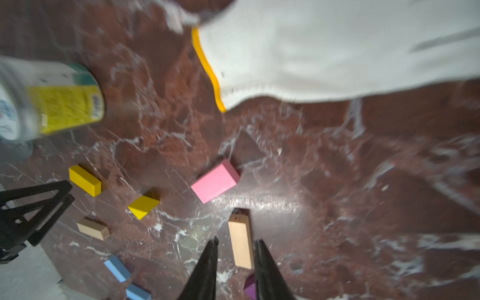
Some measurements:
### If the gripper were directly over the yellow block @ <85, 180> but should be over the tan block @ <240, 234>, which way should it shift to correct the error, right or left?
right

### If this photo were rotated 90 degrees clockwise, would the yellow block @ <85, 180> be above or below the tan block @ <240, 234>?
above

